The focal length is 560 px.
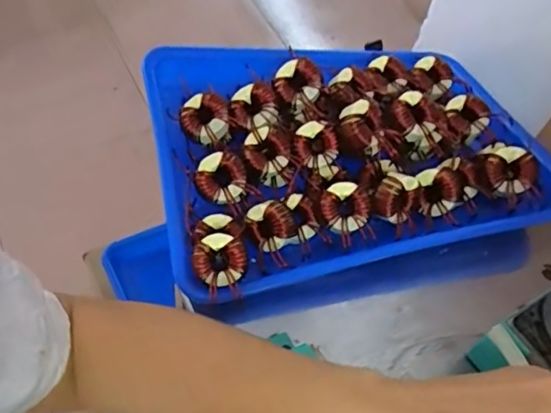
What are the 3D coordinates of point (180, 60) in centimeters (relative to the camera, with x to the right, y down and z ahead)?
(-8.8, -13.2, 52.0)

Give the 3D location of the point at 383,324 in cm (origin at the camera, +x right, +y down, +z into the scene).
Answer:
(8.3, 9.1, 43.3)

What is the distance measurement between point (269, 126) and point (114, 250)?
449mm

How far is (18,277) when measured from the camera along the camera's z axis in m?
0.277

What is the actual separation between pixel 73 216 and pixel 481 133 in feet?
5.711

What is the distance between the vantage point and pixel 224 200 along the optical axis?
44.1cm

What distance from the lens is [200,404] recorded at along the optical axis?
0.986 ft

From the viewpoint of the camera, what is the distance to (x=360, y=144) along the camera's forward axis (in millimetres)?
468

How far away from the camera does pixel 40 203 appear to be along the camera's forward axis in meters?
1.943

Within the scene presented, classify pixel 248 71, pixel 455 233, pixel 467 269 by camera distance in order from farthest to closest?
pixel 248 71 > pixel 467 269 > pixel 455 233

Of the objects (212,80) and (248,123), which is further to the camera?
(212,80)

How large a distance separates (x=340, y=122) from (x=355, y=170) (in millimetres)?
46

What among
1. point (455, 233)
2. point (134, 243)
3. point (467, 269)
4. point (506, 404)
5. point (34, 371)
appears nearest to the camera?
point (506, 404)

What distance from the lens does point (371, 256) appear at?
42.5 centimetres

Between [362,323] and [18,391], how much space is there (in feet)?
0.862

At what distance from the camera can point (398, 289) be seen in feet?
1.593

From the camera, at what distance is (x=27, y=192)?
1.920 metres

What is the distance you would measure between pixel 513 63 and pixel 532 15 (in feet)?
0.195

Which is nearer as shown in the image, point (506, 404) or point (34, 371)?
point (506, 404)

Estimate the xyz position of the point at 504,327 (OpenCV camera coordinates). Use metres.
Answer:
(0.149, 0.080, 0.376)

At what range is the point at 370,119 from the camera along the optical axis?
0.469m

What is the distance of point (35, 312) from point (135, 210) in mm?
1804

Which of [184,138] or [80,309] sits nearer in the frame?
[80,309]
